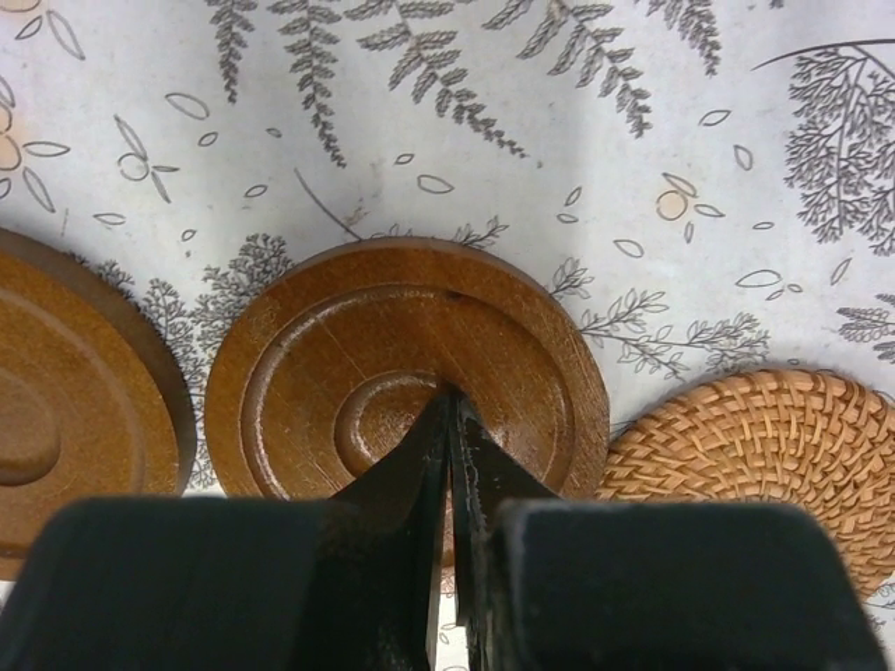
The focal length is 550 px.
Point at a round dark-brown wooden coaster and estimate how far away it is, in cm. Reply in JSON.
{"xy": [325, 371], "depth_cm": 14.3}
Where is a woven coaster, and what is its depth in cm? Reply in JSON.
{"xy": [803, 439], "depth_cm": 15.4}
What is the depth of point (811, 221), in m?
0.136
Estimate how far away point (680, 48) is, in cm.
12.1
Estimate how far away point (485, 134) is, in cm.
12.8
